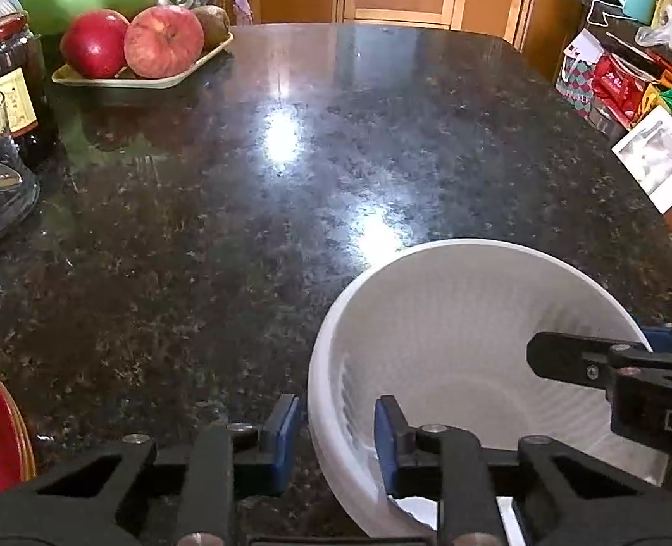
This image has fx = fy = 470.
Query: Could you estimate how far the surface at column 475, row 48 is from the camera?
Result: 0.551 metres
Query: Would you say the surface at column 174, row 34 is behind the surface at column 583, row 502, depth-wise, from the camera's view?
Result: yes
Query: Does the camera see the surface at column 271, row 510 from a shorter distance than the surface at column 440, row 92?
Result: yes
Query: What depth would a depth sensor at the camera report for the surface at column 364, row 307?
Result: 0.164 metres
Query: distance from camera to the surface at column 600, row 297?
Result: 0.162 metres
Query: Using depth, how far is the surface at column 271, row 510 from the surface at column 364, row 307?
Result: 0.093 metres
